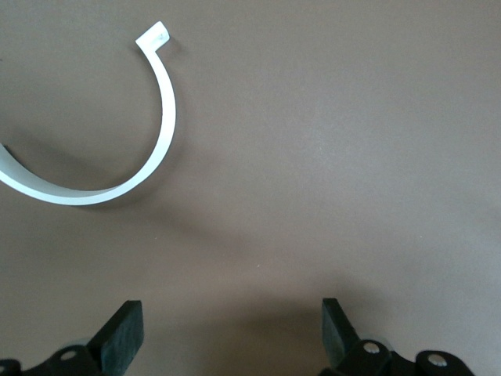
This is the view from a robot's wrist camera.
### depth from camera for the white curved plastic strip
I need it in centimeters. Leave out the unit.
24.4

### Find the gripper displacement, left-right and up-down in the camera view, that aligns it with the white curved plastic strip. I need it in centimeters. Leave out the unit. Count left and down as positive.
18.4, -6.8

